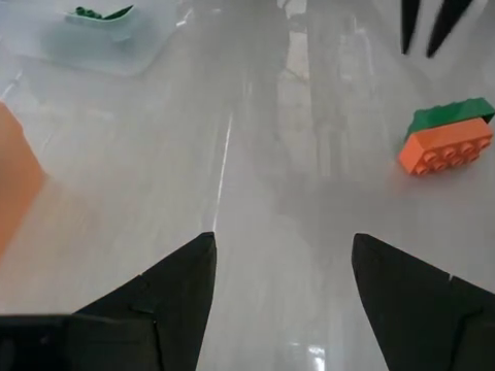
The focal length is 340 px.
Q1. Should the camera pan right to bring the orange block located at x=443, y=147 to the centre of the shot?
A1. yes

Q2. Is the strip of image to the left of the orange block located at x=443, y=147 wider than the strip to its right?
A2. yes

